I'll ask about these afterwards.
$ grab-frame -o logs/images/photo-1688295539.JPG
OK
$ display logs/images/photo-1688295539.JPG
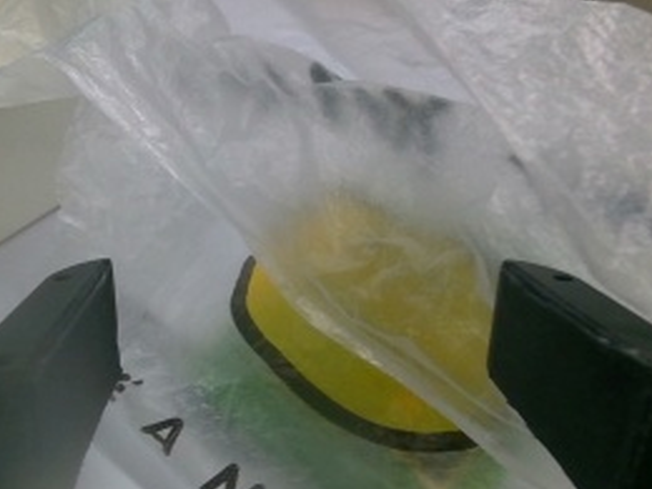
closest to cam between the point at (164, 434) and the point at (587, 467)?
The point at (587, 467)
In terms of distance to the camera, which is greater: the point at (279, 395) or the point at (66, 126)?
The point at (66, 126)
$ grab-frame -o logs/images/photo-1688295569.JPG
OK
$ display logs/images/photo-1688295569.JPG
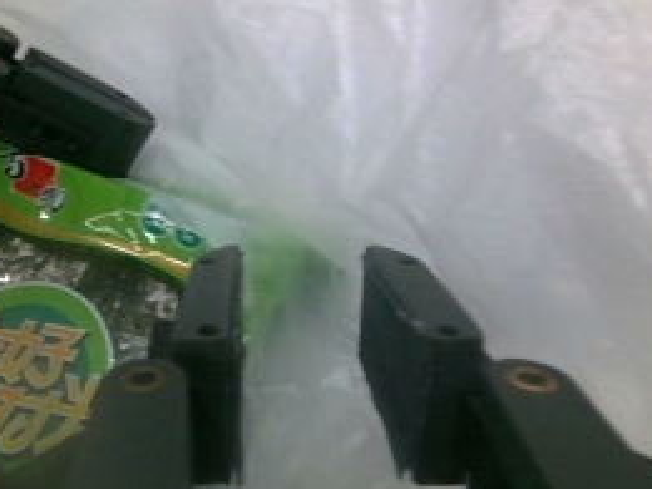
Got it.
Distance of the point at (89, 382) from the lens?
About 12.3 centimetres
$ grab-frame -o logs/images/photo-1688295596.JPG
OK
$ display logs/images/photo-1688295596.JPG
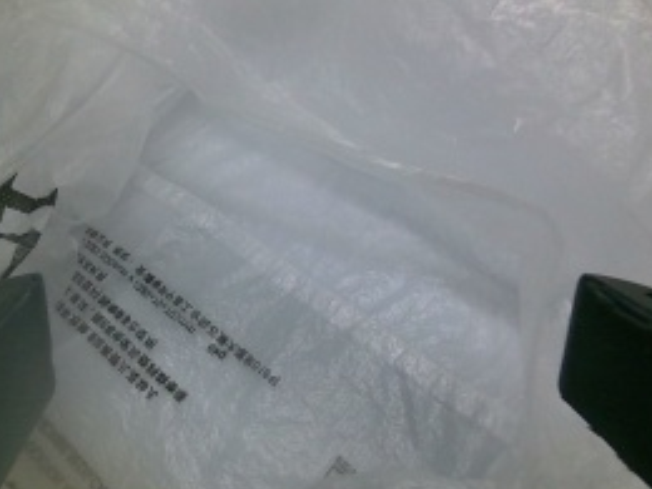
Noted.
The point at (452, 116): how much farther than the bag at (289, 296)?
About 3.2 centimetres
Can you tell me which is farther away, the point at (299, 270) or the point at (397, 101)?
The point at (397, 101)
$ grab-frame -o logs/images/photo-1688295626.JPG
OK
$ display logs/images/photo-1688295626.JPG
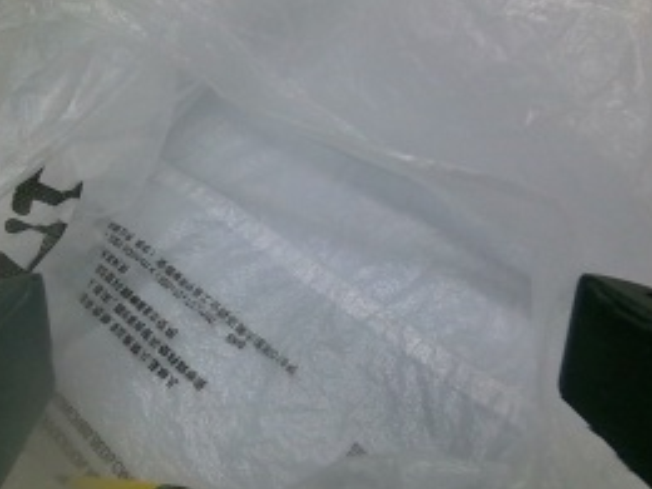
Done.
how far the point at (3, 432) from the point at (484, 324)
About 12.7 centimetres
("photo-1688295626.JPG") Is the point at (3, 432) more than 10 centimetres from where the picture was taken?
No
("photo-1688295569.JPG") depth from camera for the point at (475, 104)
About 18.2 centimetres
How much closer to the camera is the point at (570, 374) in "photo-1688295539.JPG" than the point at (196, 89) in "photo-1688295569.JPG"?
11.1 centimetres
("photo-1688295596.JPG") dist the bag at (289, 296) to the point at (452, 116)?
About 8.7 centimetres
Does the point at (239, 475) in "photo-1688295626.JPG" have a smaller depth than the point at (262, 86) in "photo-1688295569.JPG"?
Yes
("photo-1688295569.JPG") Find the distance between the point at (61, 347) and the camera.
About 13.2 centimetres
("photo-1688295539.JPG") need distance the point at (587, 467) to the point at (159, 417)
About 16.4 centimetres
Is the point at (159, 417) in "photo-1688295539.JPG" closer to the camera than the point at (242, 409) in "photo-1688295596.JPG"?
No
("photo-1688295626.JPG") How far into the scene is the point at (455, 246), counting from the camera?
About 17.3 centimetres
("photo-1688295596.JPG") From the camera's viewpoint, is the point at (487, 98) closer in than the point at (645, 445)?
No
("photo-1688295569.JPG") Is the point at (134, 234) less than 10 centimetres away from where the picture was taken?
No
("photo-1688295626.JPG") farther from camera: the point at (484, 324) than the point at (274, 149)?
No
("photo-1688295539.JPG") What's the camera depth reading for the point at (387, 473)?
About 19.2 centimetres
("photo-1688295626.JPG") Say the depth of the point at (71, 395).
About 15.2 centimetres
